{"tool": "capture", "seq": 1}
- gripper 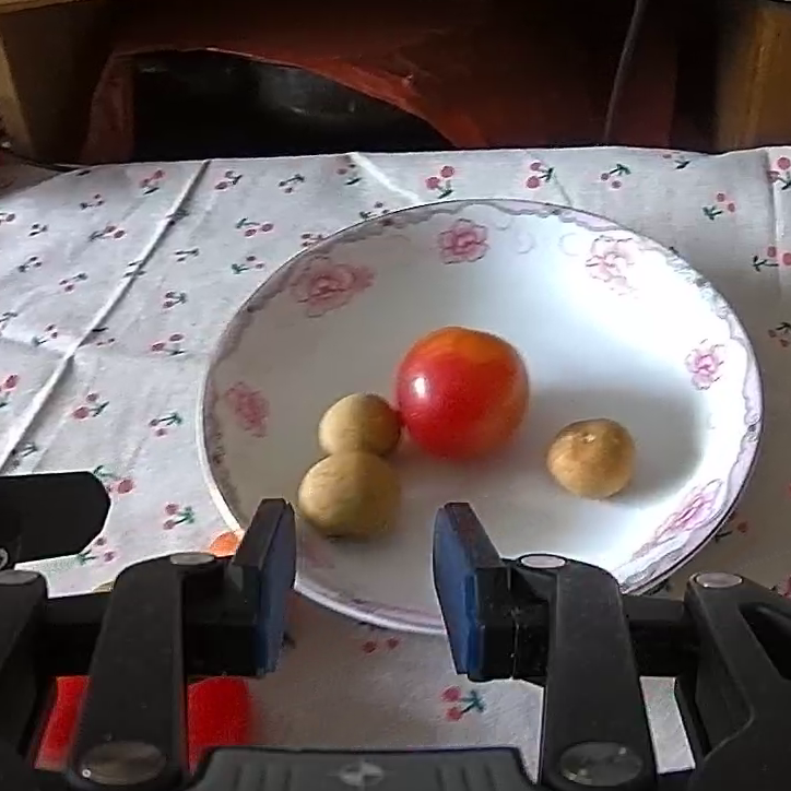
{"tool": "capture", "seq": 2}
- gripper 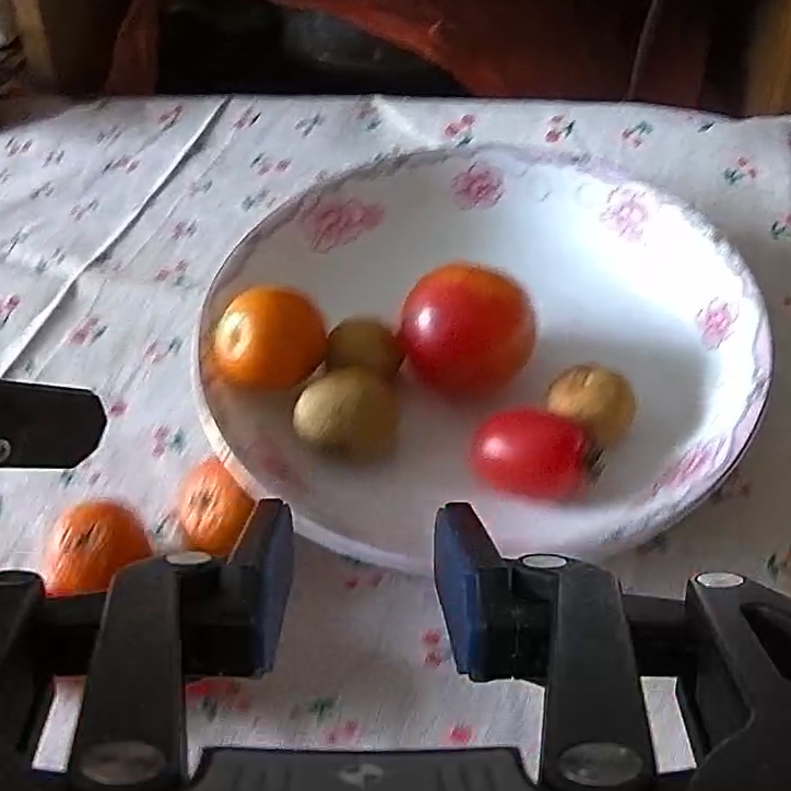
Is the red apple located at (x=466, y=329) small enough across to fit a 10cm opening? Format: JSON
{"answer": true}
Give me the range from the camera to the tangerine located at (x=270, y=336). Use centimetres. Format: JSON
{"answer_cm": 24.0}
